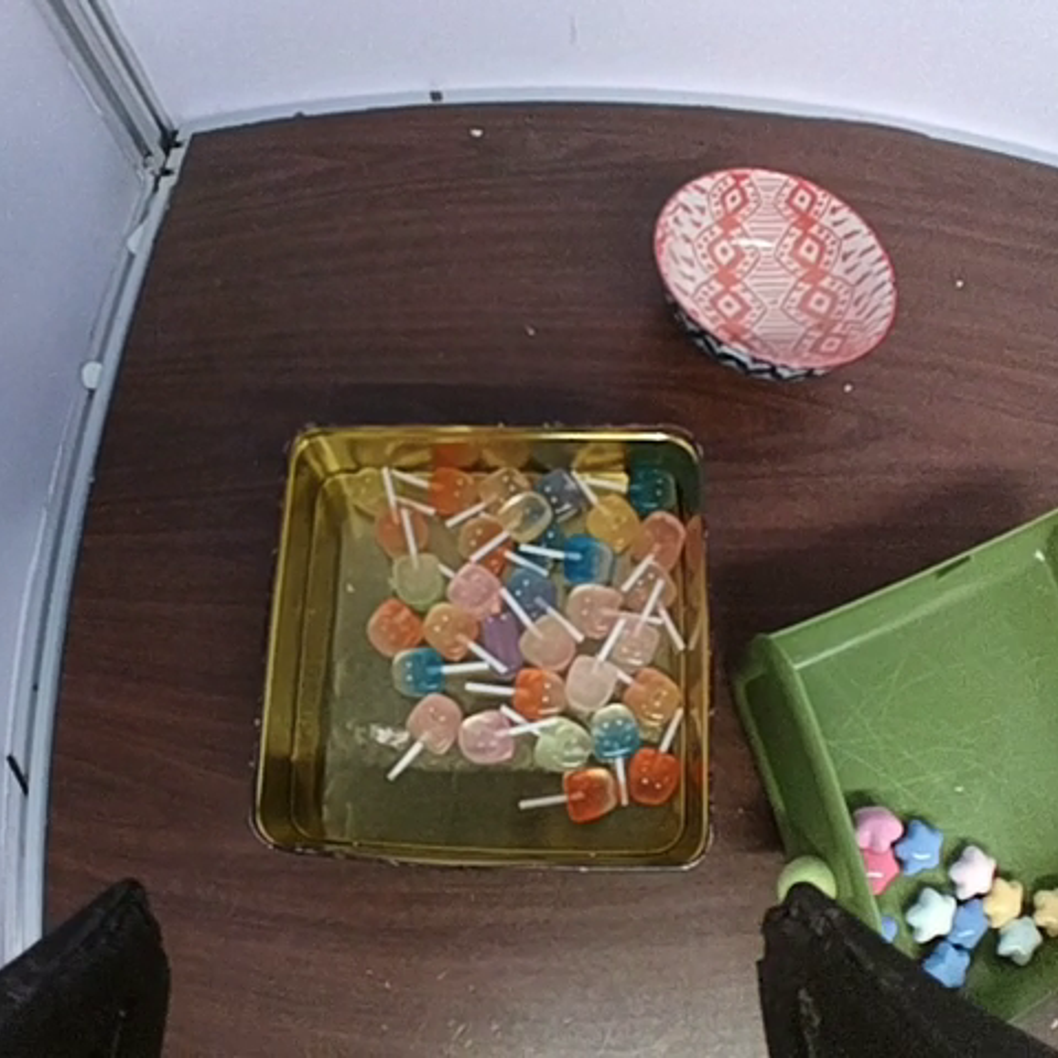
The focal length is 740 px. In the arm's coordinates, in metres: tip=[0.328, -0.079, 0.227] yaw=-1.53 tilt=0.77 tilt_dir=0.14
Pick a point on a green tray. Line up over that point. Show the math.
Green tray: at (968, 699)
Where the gripper would land: (509, 854)
Offset right in the picture ≈ 0.216 m
Offset up in the picture ≈ 0.049 m
Picture right, in the arm's axes = (cos(yaw), sin(yaw)) = (cos(-1.53), sin(-1.53)) = (0.041, -0.999)
Picture up, in the arm's axes = (-sin(yaw), cos(yaw)) = (0.999, 0.041)
Move = offset right · picture right + offset up · picture up = 0.216 · (0.041, -0.999) + 0.049 · (0.999, 0.041) = (0.058, -0.214) m
Target = tip + move = (0.328, -0.079) + (0.058, -0.214) = (0.386, -0.293) m
Length of the move = √(0.058² + (-0.214)²) = 0.222 m
Lined up already (within 0.02 m)? 0.222 ≥ 0.02, so no
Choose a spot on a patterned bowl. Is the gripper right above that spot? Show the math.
Patterned bowl: at (776, 276)
Where the gripper would land: (509, 854)
Offset right in the picture ≈ 0.147 m
Offset up in the picture ≈ 0.270 m
Picture right, in the arm's axes = (cos(yaw), sin(yaw)) = (cos(-1.53), sin(-1.53)) = (0.041, -0.999)
Picture up, in the arm's axes = (-sin(yaw), cos(yaw)) = (0.999, 0.041)
Move = offset right · picture right + offset up · picture up = 0.147 · (0.041, -0.999) + 0.270 · (0.999, 0.041) = (0.276, -0.136) m
Target = tip + move = (0.328, -0.079) + (0.276, -0.136) = (0.604, -0.215) m
Length of the move = √(0.276² + (-0.136)²) = 0.308 m
Lined up (within 0.02 m)? 0.308 ≥ 0.02, so no
